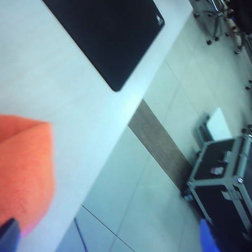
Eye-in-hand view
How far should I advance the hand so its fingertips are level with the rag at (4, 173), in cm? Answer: Something like 9.8 cm.
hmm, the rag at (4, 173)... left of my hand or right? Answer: It's left for the rag at (4, 173).
